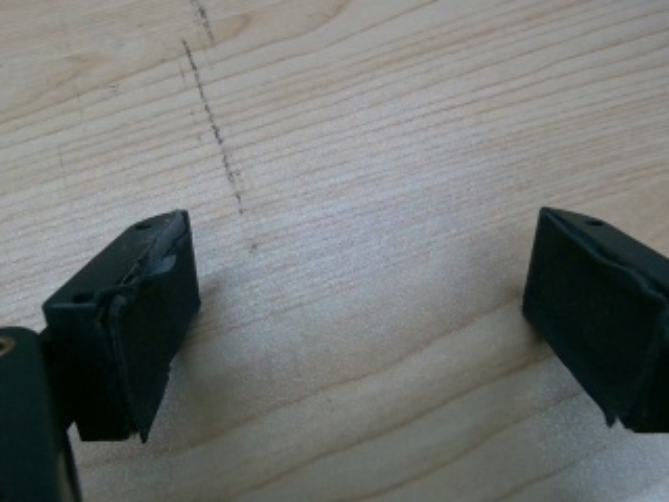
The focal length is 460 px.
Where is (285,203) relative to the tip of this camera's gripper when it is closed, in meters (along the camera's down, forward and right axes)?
(-0.014, 0.007, -0.022)

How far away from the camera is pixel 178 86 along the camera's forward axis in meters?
0.14

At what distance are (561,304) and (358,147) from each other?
6.8 cm

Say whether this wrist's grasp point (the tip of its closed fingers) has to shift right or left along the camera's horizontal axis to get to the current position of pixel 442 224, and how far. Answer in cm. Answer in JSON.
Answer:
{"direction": "right", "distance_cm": 1.8}

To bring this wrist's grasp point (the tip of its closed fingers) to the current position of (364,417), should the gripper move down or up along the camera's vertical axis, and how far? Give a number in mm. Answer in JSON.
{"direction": "down", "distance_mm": 33}

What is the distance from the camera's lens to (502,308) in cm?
10.7

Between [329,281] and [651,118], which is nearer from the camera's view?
[329,281]

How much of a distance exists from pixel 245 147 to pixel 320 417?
74mm

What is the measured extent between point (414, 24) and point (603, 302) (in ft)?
0.37

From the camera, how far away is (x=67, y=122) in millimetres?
128

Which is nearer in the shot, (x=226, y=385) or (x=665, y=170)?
(x=226, y=385)

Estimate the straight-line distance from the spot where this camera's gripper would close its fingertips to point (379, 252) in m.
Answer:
0.003

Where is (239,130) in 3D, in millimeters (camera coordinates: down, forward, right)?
(-34, 128, -27)

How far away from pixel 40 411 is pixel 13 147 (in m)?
0.10

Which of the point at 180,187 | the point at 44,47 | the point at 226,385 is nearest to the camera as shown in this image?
the point at 226,385

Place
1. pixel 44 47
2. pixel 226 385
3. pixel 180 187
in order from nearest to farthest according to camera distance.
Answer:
pixel 226 385, pixel 180 187, pixel 44 47

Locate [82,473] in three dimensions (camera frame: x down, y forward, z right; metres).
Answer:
(0.045, 0.092, -0.051)

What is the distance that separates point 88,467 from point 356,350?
2.37 inches

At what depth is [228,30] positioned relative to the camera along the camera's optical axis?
0.476ft

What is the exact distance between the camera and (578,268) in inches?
3.06

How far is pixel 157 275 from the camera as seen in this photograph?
76 mm

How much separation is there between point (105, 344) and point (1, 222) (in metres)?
0.08

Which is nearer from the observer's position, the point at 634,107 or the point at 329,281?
the point at 329,281

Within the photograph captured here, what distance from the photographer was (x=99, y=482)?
9.1 cm

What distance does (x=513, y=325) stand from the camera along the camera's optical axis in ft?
0.35

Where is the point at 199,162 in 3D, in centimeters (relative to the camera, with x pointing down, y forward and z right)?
(-2.4, 12.3, -3.7)

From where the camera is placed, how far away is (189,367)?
10.1 centimetres
